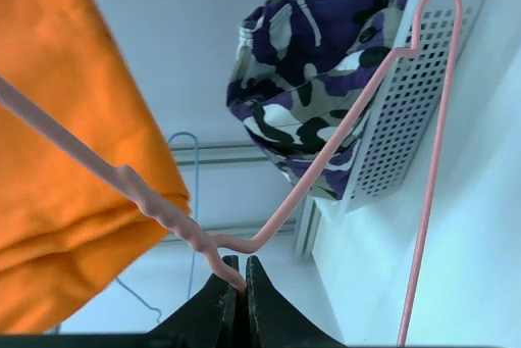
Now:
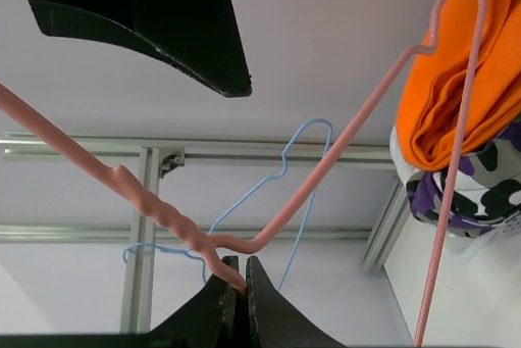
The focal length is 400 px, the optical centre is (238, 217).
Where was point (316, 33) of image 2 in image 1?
[209, 49]
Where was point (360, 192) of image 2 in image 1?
[283, 187]
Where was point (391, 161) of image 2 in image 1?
hidden
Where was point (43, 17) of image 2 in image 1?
moved
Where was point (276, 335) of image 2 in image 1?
on the gripper
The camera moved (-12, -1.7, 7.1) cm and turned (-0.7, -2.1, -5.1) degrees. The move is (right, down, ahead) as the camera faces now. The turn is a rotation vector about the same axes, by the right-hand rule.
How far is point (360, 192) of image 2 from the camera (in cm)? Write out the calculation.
Same point in image 1: (283, 187)
Lens distortion: small
Corrected for the turn = (283, 187) rotated by (0.7, 2.1, 5.1) degrees = (301, 187)
Parallax in x = 301 - 360 = -59 px
Pixels from centre = 301 - 238 = 63 px
Depth = (focal length * move right - pixels from centre * move ahead) / parallax = (400 * (-12) - 63 * 7.1) / (-59) = (-4800 - 447.3) / (-59) = -5247.3 / (-59) = 88.9 cm
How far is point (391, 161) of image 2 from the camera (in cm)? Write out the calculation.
Same point in image 1: hidden, so can't triangulate
Estimated depth ~ 69.9 cm
